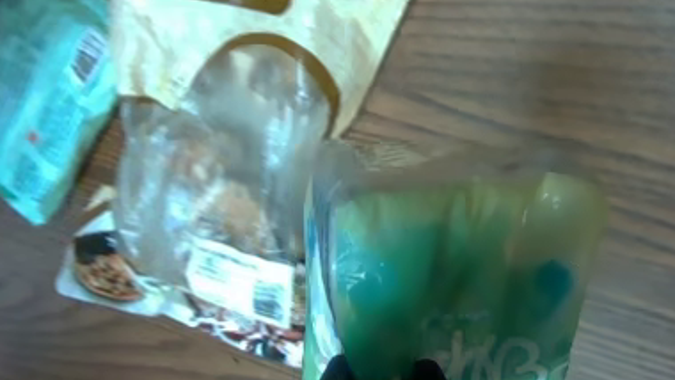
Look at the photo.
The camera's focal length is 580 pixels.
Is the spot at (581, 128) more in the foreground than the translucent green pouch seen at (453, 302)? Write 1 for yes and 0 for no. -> 0
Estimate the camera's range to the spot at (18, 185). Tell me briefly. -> Roughly 13.1 inches from the viewpoint.
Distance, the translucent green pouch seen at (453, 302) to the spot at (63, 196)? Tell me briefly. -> Straight line: 11.8 inches.
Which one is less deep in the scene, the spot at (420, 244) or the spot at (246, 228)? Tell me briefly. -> The spot at (420, 244), by the look of it.
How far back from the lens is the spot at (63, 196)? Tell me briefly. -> Roughly 13.3 inches.
